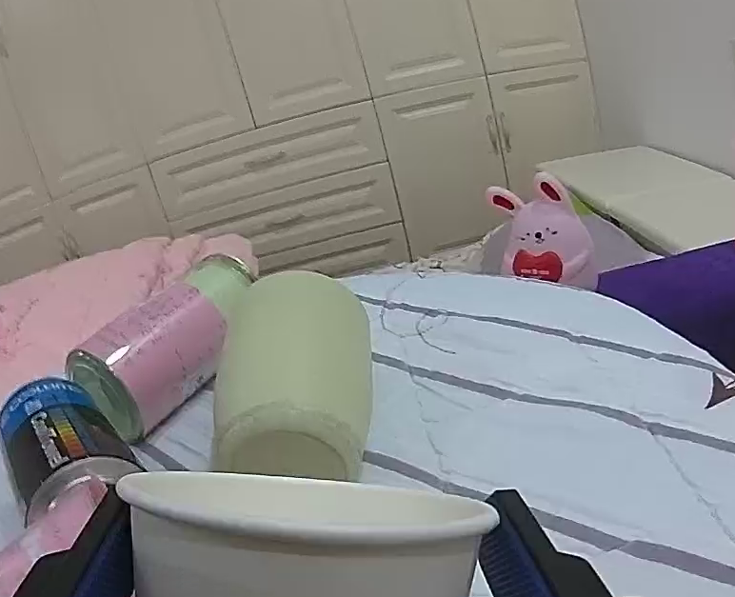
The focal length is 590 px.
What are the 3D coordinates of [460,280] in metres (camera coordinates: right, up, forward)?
(0.067, 0.013, 0.419)

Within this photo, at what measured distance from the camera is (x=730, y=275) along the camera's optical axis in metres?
0.626

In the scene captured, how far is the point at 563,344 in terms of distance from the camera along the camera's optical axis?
31.6cm

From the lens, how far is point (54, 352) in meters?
0.951

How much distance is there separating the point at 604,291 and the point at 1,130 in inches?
79.87

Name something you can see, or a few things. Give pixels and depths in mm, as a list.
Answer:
- striped quilt [655, 460]: 219 mm

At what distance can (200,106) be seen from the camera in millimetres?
1837

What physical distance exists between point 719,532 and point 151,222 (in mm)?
2026

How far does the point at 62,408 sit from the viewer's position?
258 mm

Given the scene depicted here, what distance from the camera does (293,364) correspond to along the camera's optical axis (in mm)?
245

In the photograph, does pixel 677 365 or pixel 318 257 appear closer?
pixel 677 365

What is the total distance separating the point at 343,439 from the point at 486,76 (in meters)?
1.901

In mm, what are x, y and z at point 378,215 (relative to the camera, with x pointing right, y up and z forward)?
(40, 289, 2039)

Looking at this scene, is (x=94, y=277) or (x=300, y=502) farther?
(x=94, y=277)

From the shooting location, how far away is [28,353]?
3.157ft

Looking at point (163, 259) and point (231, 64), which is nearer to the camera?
point (163, 259)

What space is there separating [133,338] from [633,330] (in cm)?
28.7

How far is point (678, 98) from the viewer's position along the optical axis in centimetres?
141.6
